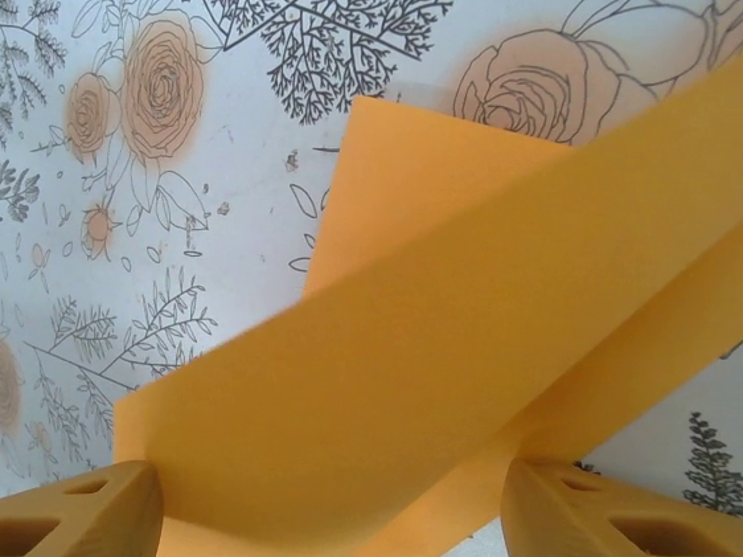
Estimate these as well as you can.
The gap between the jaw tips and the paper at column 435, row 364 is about 3.2 cm.
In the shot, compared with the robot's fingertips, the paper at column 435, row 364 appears higher.
